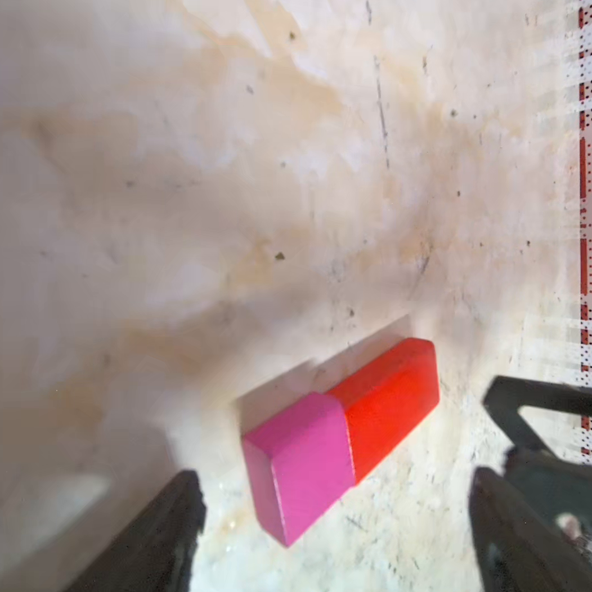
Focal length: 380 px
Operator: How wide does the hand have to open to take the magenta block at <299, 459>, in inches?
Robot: about 1.3 inches
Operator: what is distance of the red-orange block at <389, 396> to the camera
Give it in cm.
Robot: about 14.3 centimetres
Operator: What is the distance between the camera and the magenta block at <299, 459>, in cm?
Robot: about 11.1 centimetres
